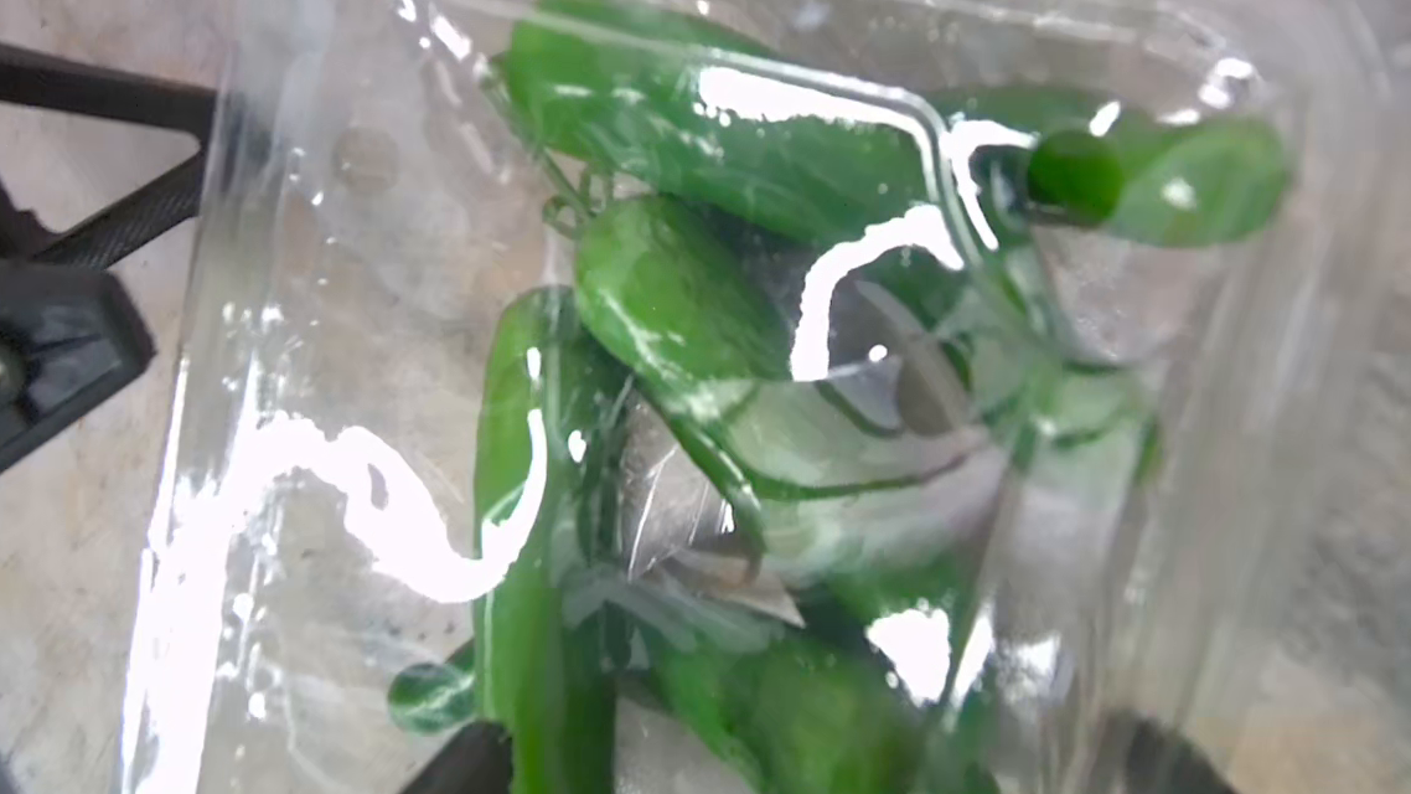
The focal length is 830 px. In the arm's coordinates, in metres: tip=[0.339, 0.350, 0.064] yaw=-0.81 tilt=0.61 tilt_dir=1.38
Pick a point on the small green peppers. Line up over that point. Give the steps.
Small green peppers: pixel (681, 150)
Where the gripper would land: (927, 635)
Gap right in the picture ≈ -0.026 m
Gap up in the picture ≈ 0.072 m
Picture right, in the arm's axes = (cos(yaw), sin(yaw)) = (cos(-0.81), sin(-0.81)) = (0.689, -0.724)
Picture up, in the arm's axes = (-sin(yaw), cos(yaw)) = (0.724, 0.689)
Move = gap right × picture right + gap up × picture up = -0.026 × (0.689, -0.724) + 0.072 × (0.724, 0.689) = (0.034, 0.068) m
Target = tip + move = (0.339, 0.350) + (0.034, 0.068) = (0.373, 0.418) m
Length of the move = √(0.034² + 0.068²) = 0.076 m
Lined up already (within 0.02 m)? 0.076 ≥ 0.02, so no
